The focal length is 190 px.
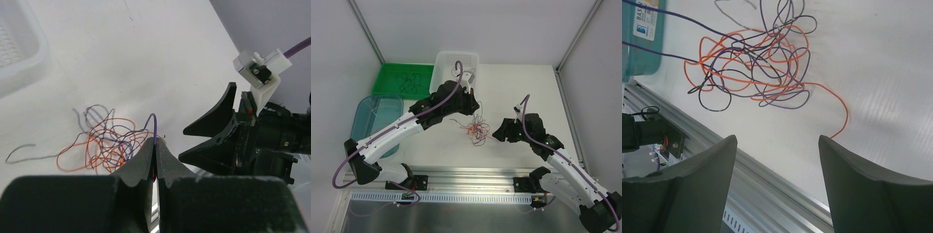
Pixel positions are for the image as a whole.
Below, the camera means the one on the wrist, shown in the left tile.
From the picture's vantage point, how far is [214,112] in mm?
310

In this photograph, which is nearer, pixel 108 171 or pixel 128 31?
pixel 108 171

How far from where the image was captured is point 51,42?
16.23 inches

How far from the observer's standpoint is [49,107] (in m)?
0.390

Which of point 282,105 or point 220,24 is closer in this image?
point 220,24

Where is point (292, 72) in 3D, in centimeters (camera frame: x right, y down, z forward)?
(44.8, -15.2, 58.9)

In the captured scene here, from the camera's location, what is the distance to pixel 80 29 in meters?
0.441

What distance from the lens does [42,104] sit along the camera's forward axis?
386 millimetres

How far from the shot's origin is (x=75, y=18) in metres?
0.441

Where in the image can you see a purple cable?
(155,124)

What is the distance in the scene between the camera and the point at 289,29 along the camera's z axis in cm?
53.8

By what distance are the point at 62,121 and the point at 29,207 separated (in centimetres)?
39.6

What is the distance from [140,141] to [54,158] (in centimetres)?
17.8

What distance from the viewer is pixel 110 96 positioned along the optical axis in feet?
1.436

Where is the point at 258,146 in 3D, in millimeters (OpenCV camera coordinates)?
(142, 34, 245)

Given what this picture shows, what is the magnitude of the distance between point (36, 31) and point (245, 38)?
2.073ft

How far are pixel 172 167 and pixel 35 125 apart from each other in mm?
373

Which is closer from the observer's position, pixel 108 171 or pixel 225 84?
pixel 108 171
